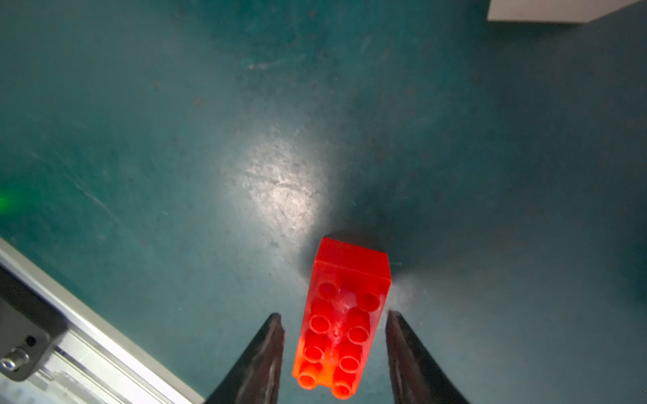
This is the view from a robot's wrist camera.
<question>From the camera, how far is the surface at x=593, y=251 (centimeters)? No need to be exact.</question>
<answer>9</answer>
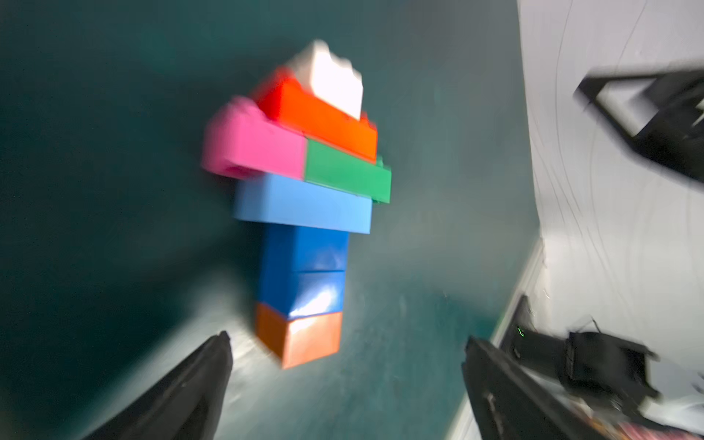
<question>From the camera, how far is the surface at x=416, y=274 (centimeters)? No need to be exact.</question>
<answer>23</answer>
